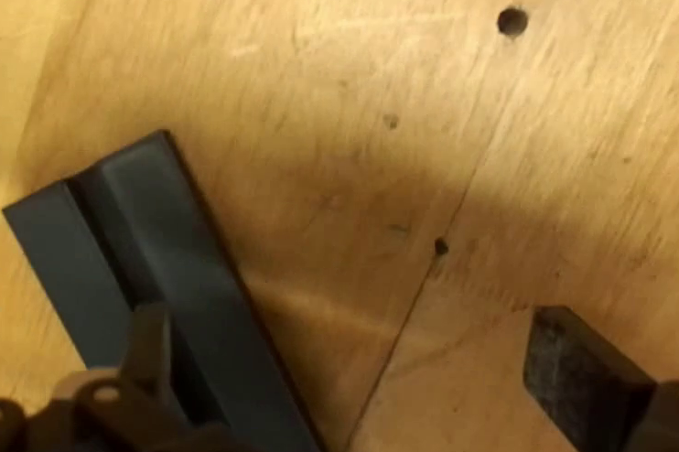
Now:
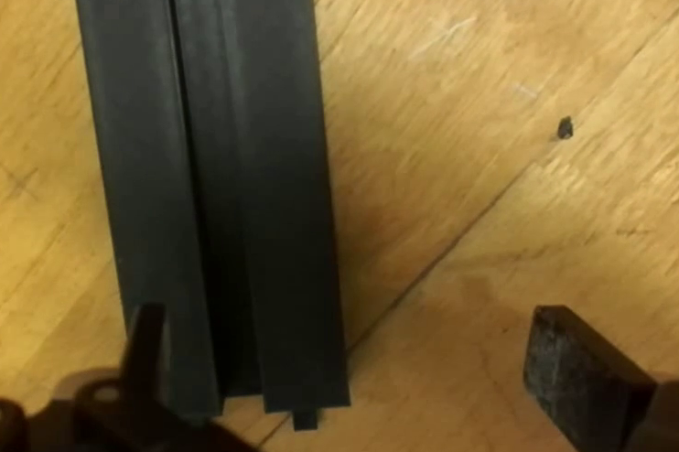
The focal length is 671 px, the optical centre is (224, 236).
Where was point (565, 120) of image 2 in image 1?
[439, 240]
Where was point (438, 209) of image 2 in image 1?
[367, 335]
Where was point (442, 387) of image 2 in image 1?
out of view
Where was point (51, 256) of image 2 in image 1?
out of view
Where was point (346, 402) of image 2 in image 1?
out of view
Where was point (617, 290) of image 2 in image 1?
hidden
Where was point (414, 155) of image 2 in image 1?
[333, 301]
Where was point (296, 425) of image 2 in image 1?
out of view
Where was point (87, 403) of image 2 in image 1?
on the gripper
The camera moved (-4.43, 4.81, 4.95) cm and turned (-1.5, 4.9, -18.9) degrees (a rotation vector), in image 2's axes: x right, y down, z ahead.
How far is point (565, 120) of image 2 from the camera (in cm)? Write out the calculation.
In image 1: (439, 240)
Lens distortion: small
Without the rotation = (439, 240) rotated by (1.5, -4.9, 18.9) degrees = (368, 281)
Parallax in x = 368 - 565 = -197 px
Pixels from centre = 368 - 224 = 144 px
Depth = (focal length * move right - pixels from centre * move ahead) / parallax = (671 * (-4.43) - 144 * 4.95) / (-197) = (-2972.53 - 712.8) / (-197) = -3685.33 / (-197) = 18.7 cm
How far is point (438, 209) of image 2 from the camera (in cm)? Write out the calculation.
In image 1: (367, 335)
Lens distortion: small
Without the rotation = (367, 335) rotated by (1.5, -4.9, 18.9) degrees = (272, 347)
Parallax in x = 272 - 438 = -166 px
Pixels from centre = 272 - 224 = 48 px
Depth = (focal length * move right - pixels from centre * move ahead) / parallax = (671 * (-4.43) - 48 * 4.95) / (-166) = (-2972.53 - 237.6) / (-166) = -3210.13 / (-166) = 19.3 cm
